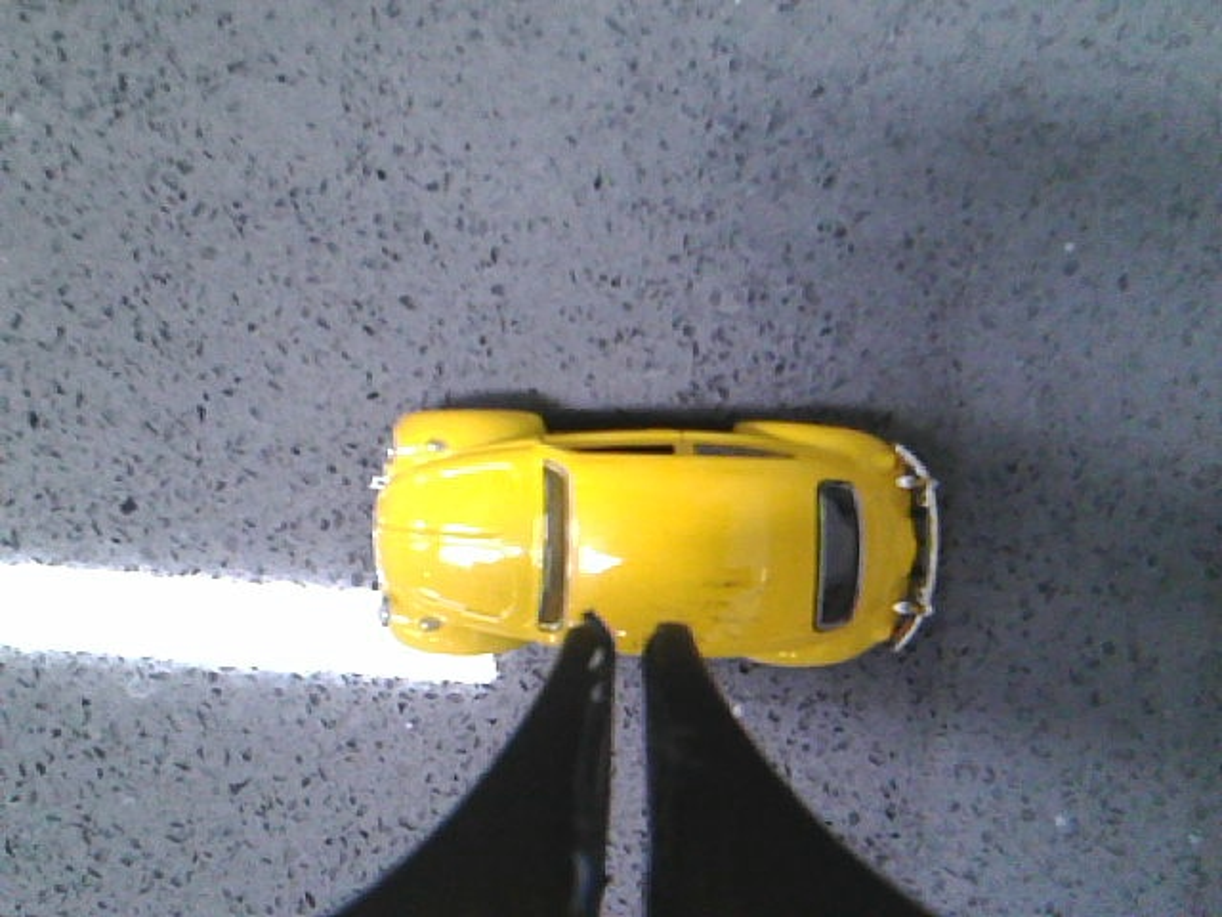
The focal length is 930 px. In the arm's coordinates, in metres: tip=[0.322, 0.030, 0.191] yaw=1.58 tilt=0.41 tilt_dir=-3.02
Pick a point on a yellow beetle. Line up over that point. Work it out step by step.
Yellow beetle: pixel (650, 553)
Spot straight below the gripper: (638, 606)
Gap right in the picture ≈ 0.004 m
Gap up in the picture ≈ 0.014 m
Picture right, in the arm's axes = (cos(yaw), sin(yaw)) = (cos(1.58), sin(1.58)) = (-0.009, 1.000)
Picture up, in the arm's axes = (-sin(yaw), cos(yaw)) = (-1.000, -0.009)
Move = gap right × picture right + gap up × picture up = 0.004 × (-0.009, 1.000) + 0.014 × (-1.000, -0.009) = (-0.014, 0.004) m
Goal = tip + move = (0.322, 0.030) + (-0.014, 0.004) = (0.308, 0.034) m
Length of the move = √((-0.014)² + 0.004²) = 0.015 m
Lined up to begin with (within 0.02 m)? 0.015 < 0.02, so yes
